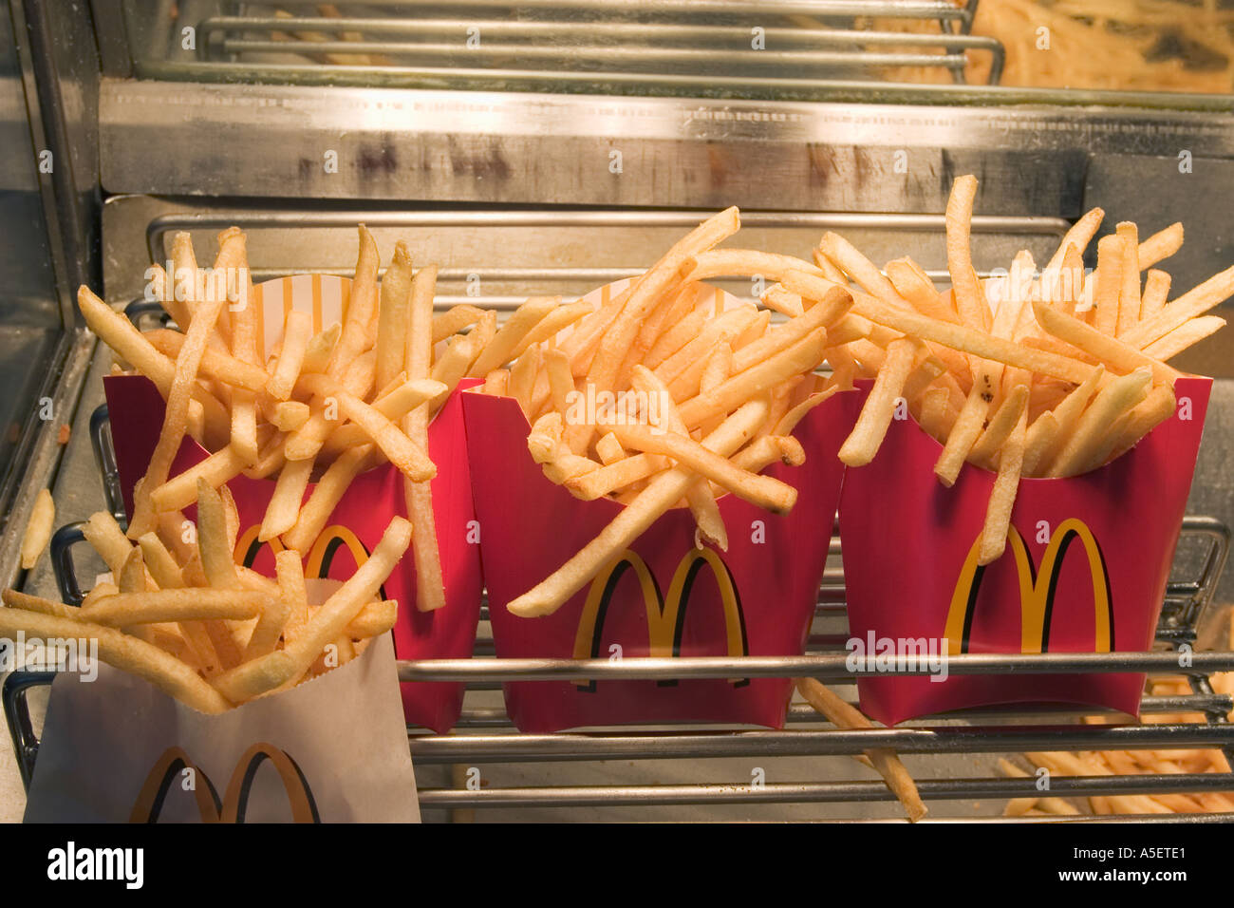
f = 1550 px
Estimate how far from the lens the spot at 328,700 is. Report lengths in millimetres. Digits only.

419

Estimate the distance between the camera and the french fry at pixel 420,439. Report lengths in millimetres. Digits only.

461

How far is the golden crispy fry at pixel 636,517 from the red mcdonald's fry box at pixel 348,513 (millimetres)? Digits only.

90

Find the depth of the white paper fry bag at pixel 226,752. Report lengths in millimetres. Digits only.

416

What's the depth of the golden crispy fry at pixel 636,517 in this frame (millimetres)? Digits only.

437

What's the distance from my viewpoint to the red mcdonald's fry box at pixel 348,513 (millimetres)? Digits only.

465

